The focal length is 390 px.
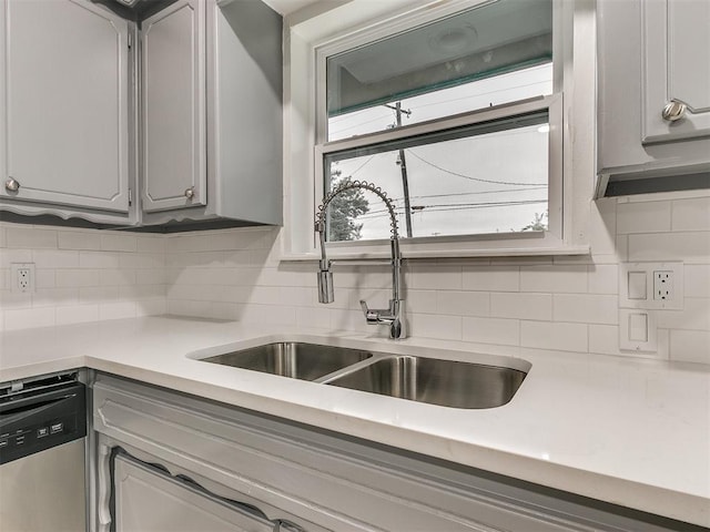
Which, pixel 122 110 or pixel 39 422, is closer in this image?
pixel 39 422

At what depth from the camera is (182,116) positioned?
1492 mm

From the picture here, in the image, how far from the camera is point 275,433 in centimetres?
81

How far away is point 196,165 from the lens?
145cm

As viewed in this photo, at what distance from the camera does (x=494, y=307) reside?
3.98 feet

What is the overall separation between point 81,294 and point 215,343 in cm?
90

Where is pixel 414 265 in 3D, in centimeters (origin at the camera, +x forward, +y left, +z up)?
(135, -21, 0)

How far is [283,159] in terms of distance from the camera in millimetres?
1690

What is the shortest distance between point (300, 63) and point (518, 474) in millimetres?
1725

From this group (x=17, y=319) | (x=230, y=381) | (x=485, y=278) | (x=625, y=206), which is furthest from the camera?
(x=17, y=319)

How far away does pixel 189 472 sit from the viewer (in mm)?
974

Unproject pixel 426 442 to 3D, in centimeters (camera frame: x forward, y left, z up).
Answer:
(61, -11, -27)

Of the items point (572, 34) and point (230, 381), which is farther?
point (572, 34)

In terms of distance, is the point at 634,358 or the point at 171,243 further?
the point at 171,243

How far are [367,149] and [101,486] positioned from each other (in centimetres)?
148

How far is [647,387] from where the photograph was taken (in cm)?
80

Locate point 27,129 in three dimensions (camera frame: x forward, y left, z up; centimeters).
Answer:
(133, 111, 46)

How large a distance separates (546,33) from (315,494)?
1521 mm

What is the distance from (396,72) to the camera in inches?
63.4

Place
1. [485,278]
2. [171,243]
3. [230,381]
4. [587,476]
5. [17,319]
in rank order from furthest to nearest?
[171,243]
[17,319]
[485,278]
[230,381]
[587,476]

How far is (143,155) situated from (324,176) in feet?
2.47

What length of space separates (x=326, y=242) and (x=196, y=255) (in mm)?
720

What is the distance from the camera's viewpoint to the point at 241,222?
1.71 meters
